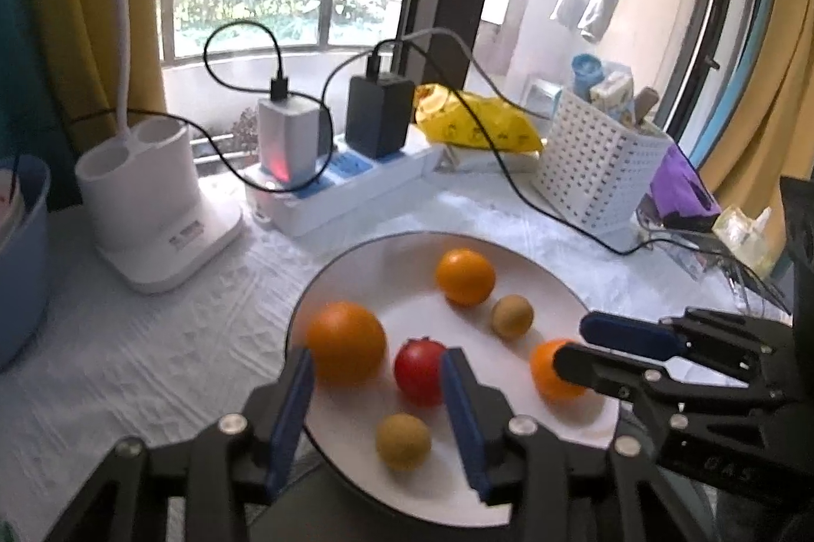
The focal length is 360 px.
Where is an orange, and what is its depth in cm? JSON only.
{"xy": [463, 273], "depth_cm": 20.7}
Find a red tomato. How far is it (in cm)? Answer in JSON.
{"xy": [417, 359], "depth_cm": 15.7}
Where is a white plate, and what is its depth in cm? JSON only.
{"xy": [388, 276], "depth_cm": 21.6}
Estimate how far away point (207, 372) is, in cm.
17.1
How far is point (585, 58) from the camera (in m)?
0.24
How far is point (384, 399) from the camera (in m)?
0.17
